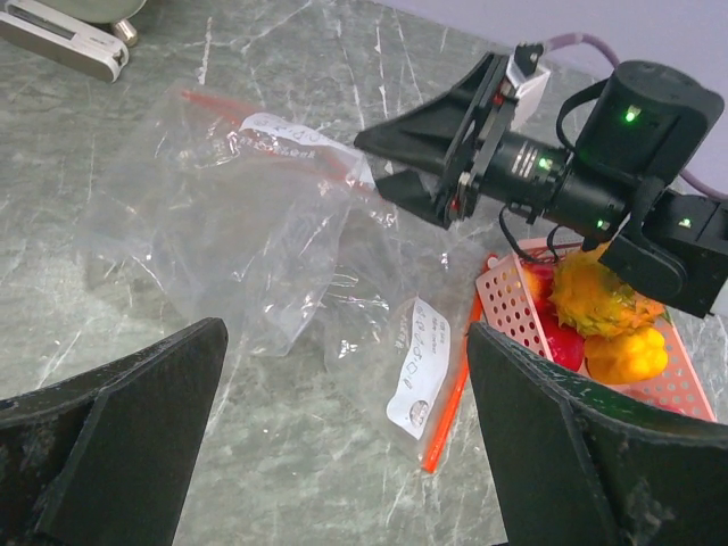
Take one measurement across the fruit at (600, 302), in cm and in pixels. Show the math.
Actual span ~ 9.0 cm
Edge pixels: (561, 261), (628, 332)
Span in pixels = sqrt((628 - 561)**2 + (332 - 261)**2) = 98 px
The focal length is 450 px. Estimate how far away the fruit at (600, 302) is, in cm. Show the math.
Distance = focal length * actual span / span in pixels = 450 * 9.0 / 98 = 41.3 cm
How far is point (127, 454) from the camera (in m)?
0.09
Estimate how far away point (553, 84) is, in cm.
74.8
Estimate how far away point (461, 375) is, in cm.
48.0
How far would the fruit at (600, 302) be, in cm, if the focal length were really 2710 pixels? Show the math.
Distance = focal length * actual span / span in pixels = 2710 * 9.0 / 98 = 248.9 cm
